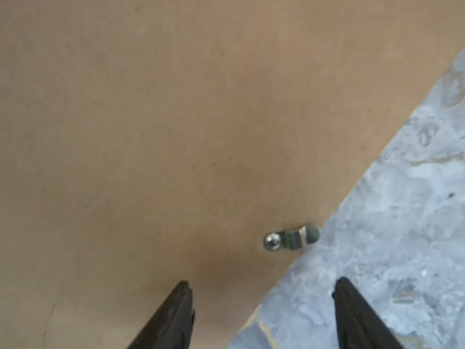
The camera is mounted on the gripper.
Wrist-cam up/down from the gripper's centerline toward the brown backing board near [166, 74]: up
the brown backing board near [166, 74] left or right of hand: left
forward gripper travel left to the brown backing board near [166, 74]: 3 centimetres
